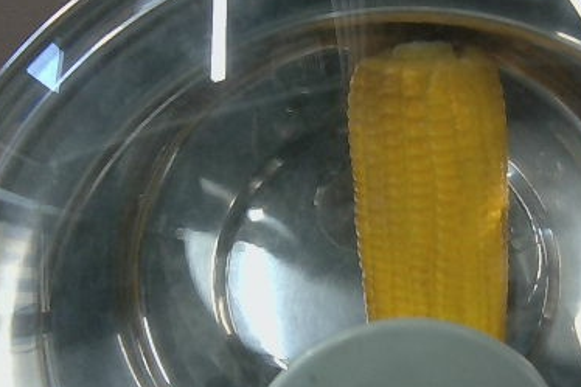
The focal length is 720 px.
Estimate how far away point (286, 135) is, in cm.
27.3
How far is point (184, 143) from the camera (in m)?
0.241
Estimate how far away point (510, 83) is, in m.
0.235
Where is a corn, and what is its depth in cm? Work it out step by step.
Location: (424, 103)
Edge pixels: (354, 191), (507, 191)
Size in pixels = 507 - 354 = 153 px
Real size ≈ 4.8 cm
Distance = focal length · real size / size in pixels = 720 · 4.8 / 153 = 22.6 cm
